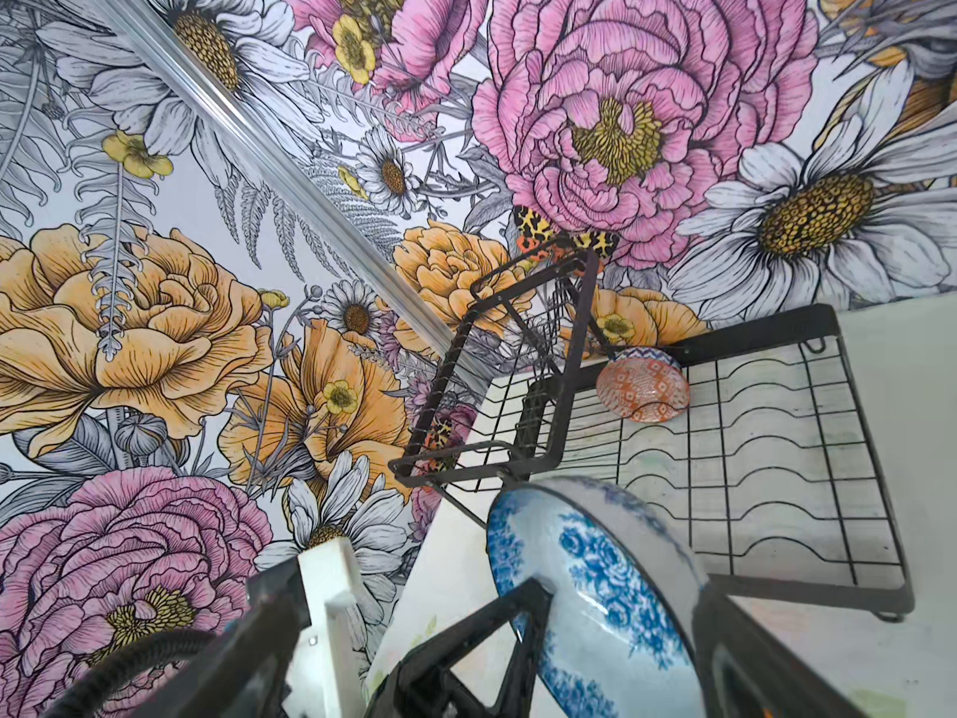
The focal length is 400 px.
is the orange-white bowl located at (x=642, y=385) thinner than 78 millimeters across
[A] No
[B] Yes
=> A
